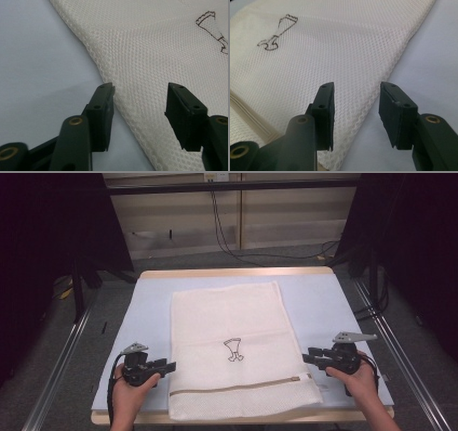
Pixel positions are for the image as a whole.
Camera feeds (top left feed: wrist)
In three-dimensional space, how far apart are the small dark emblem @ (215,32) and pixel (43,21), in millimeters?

I'd say 230 millimeters.

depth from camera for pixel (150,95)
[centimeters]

Its depth is about 13.0 centimeters.

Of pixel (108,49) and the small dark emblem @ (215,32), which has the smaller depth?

Pixel (108,49).

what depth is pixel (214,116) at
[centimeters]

Around 6.6 centimeters.

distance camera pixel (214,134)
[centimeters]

5.8 centimeters or so.

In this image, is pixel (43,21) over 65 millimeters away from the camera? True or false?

True.

